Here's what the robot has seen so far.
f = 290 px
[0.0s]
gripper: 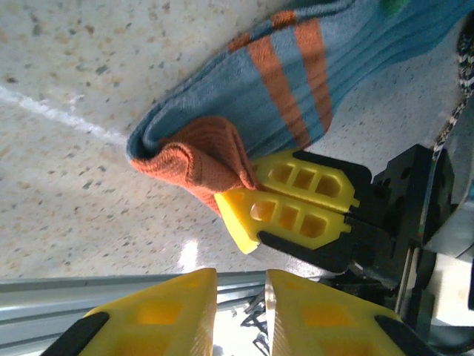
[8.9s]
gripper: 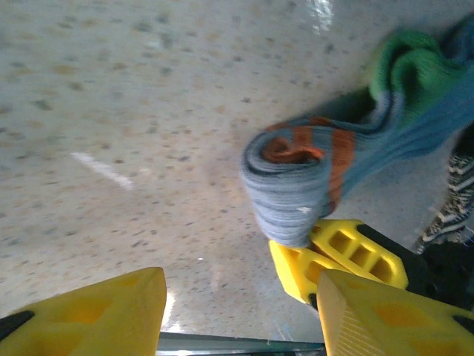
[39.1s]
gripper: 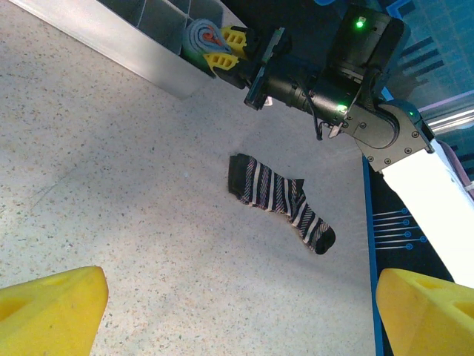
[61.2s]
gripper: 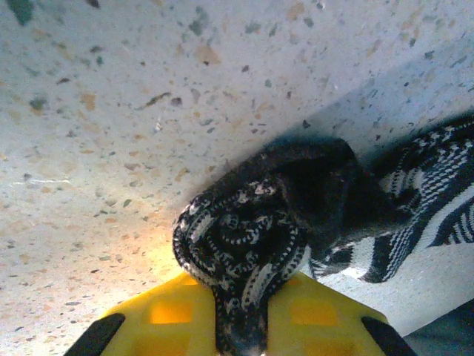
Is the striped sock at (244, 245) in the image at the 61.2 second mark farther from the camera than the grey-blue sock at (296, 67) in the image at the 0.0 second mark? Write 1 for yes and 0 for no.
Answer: 0
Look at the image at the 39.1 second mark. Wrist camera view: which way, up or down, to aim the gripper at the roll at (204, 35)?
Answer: up
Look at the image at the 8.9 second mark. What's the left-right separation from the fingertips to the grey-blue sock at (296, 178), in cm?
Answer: 2.2 centimeters to the right
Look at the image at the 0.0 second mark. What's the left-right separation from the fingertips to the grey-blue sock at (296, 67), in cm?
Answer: 2.4 centimeters to the right
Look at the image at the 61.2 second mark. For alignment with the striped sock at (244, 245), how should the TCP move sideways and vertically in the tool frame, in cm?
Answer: 0.1 centimeters to the right and 2.1 centimeters up
